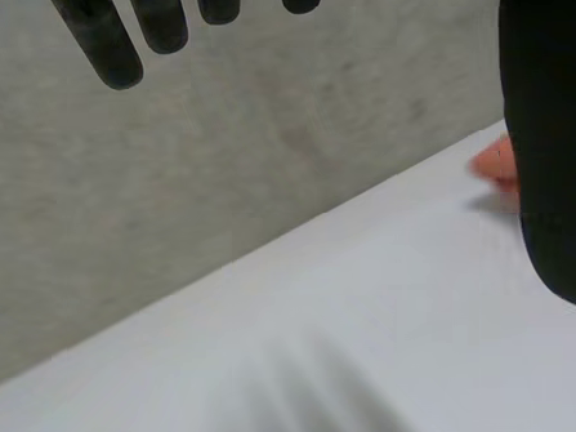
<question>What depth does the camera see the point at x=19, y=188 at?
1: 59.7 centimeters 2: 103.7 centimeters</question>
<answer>1</answer>
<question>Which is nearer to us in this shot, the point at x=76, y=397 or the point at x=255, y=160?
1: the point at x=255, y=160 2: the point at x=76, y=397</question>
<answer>2</answer>
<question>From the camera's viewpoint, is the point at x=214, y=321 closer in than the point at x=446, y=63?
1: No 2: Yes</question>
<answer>2</answer>
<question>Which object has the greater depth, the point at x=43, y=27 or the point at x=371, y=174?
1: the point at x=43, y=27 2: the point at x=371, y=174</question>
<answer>2</answer>
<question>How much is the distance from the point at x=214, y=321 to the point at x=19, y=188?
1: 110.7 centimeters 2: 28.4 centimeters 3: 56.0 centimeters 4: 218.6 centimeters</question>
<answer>2</answer>
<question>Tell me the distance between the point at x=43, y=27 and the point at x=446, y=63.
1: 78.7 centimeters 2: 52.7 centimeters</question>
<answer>2</answer>
